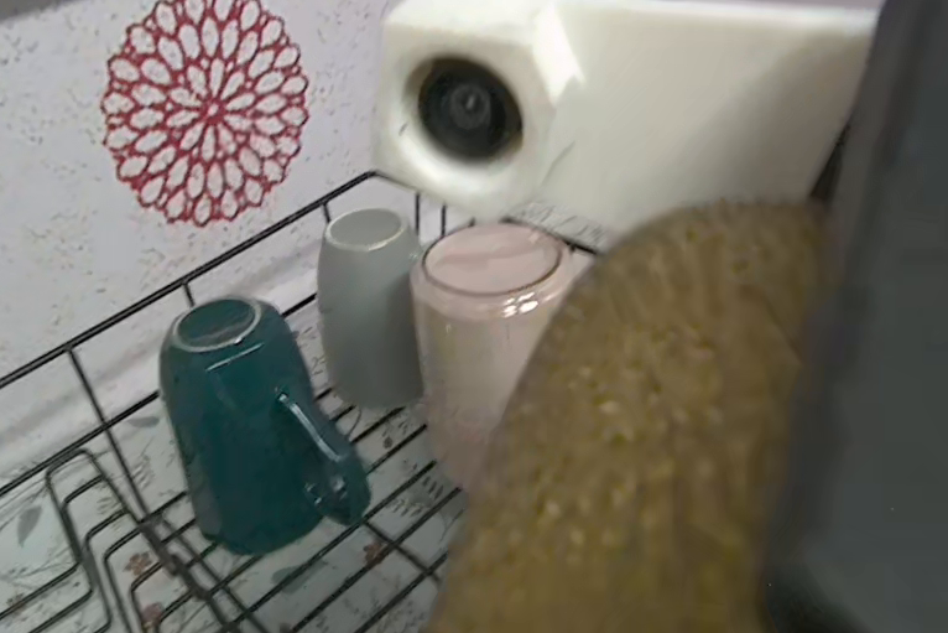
Does the dark teal mug near x=270, y=463 come in narrower than 5 cm?
(A) No
(B) Yes
A
Which way should someone move the dark teal mug near x=270, y=463 so it appears centred left-to-right in the photo, with the camera unchanged?
(A) left
(B) right
B
